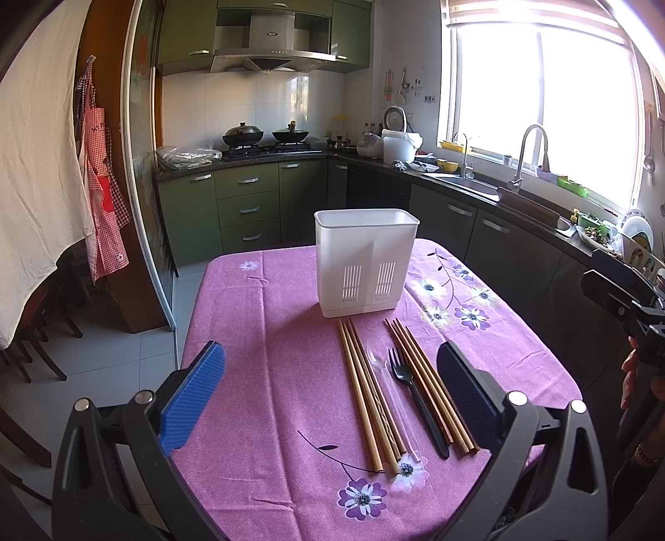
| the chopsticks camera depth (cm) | 29.0 |
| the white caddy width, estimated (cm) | 14.2 |
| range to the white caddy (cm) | 35.9 |
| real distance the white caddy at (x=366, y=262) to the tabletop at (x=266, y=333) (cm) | 18.2 |
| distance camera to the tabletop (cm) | 37.3 |
